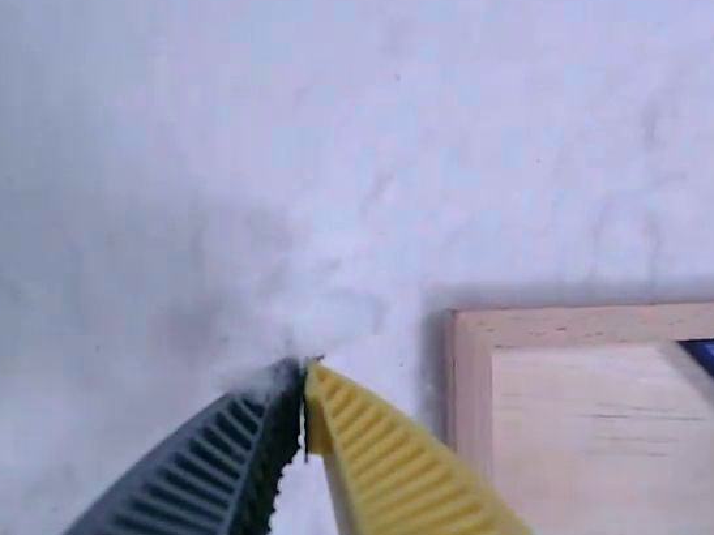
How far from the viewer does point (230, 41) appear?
0.492 ft

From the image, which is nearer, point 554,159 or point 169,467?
point 169,467

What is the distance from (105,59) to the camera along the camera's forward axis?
14.7cm

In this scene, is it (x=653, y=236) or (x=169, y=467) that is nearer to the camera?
(x=169, y=467)

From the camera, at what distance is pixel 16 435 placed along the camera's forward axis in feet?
0.482

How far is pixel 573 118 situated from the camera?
6.21 inches

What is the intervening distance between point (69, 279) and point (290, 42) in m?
0.083

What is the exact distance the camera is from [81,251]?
148mm

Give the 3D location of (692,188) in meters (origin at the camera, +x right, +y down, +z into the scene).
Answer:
(0.089, -0.021, 0.161)

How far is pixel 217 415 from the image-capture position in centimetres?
10.6

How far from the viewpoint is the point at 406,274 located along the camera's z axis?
155 millimetres

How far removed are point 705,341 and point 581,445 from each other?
0.043 meters

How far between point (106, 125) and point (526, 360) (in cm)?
12.4

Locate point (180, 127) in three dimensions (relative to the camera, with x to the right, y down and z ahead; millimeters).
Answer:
(-45, -36, 149)

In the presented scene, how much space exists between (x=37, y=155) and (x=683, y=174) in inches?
6.59

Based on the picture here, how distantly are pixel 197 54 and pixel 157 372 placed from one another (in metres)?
0.082

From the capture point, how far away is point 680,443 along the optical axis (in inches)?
6.38

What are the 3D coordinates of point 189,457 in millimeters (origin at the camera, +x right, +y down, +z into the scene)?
(-27, 31, 94)

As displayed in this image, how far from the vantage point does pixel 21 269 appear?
5.76 inches

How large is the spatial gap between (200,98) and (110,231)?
0.134 ft
